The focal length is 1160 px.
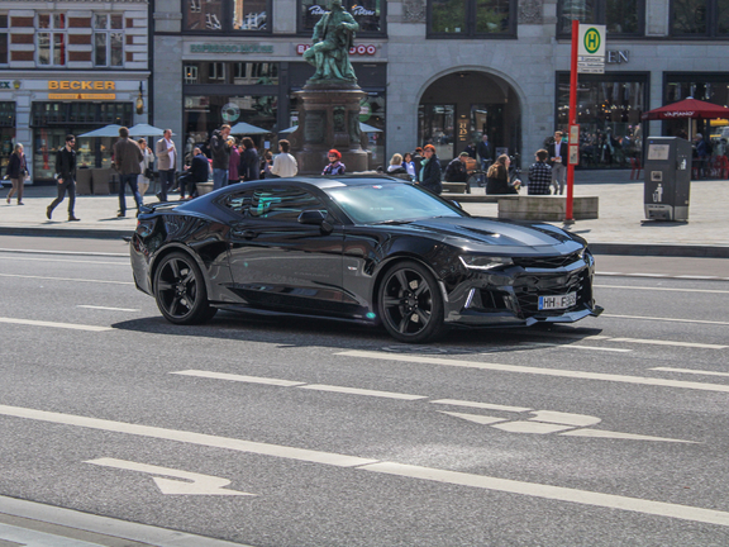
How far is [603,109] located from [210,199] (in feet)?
118

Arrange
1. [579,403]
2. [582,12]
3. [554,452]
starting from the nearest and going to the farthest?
[554,452], [579,403], [582,12]

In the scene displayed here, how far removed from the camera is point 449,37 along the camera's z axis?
44.3m

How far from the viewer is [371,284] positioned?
9.15m

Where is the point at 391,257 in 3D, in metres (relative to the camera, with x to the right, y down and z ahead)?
(0.21, -0.12, 9.00)

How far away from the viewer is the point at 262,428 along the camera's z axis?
6.27 meters

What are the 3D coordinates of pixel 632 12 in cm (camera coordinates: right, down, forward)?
(1020, -996, 4418)

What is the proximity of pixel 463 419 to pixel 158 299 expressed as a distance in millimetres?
4850

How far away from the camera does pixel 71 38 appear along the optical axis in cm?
4435

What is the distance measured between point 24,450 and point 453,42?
3986 cm

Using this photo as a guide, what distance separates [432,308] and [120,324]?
10.7ft

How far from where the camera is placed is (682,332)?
31.9 feet

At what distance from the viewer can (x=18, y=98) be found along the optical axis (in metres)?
44.2

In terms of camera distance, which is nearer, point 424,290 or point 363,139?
point 424,290

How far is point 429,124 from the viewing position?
4639 cm

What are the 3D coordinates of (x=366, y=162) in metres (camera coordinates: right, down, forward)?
(0.05, -2.77, 28.95)

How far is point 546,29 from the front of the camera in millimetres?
43976

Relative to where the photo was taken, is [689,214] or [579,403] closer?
[579,403]

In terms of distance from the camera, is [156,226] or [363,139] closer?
[156,226]

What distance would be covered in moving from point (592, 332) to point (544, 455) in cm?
424

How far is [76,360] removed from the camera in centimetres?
864

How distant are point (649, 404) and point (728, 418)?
517mm

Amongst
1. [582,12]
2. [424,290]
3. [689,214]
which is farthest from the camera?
[582,12]
